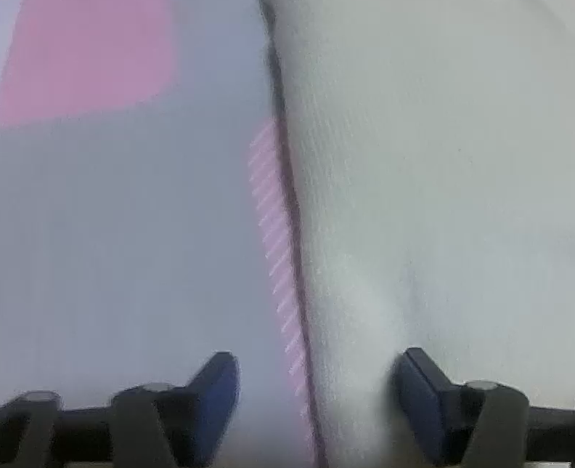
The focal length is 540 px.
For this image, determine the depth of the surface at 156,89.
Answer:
23 cm
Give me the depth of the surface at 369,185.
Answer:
18 cm
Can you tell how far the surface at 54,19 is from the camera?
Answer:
27 cm
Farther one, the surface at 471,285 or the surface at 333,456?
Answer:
the surface at 471,285
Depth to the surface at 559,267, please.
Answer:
17 cm
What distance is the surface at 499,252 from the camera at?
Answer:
17 cm
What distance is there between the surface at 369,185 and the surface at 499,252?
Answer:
5 cm
